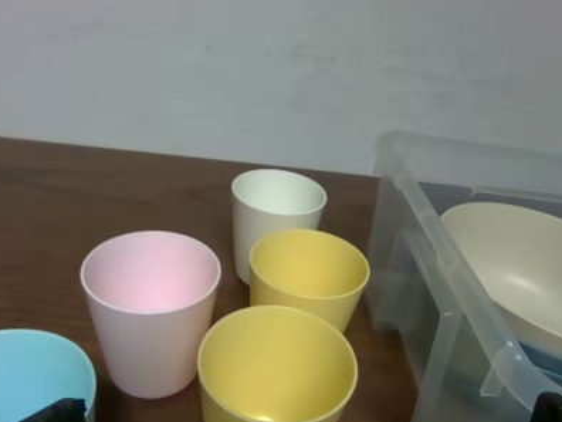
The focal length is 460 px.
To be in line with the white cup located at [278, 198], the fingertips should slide 0.018 m to the left.
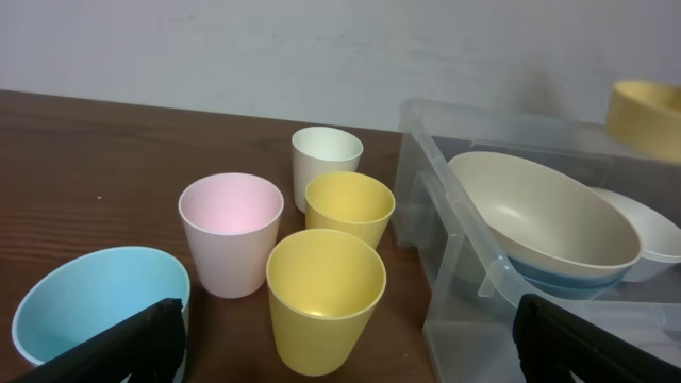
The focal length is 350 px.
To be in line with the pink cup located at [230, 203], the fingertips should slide 0.096 m to the left.
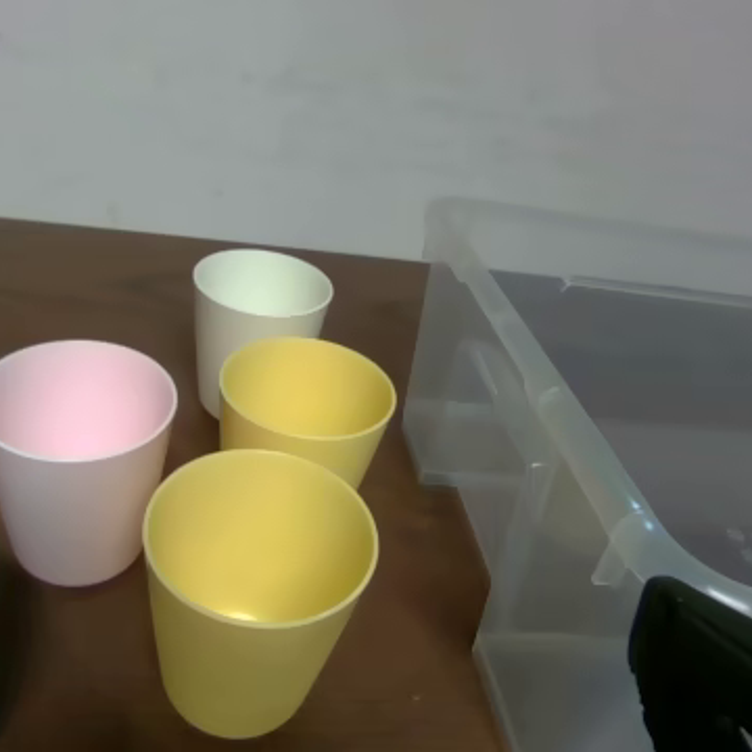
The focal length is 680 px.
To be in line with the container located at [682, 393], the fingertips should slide 0.255 m to the right.
